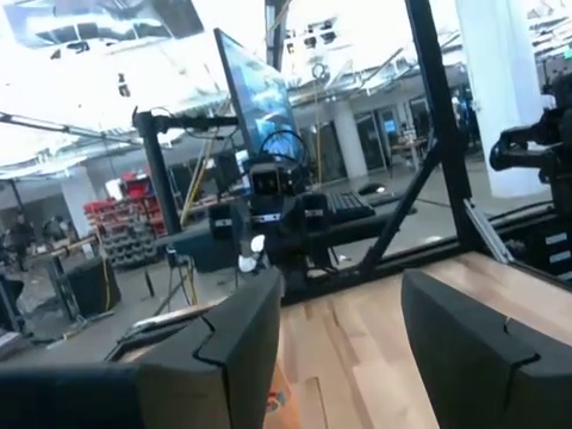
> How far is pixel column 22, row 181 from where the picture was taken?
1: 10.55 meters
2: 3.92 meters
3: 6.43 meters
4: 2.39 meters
2: 3.92 meters
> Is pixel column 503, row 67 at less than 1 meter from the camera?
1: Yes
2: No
2: No
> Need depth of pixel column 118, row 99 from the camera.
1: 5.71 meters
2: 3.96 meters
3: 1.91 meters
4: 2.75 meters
2: 3.96 meters
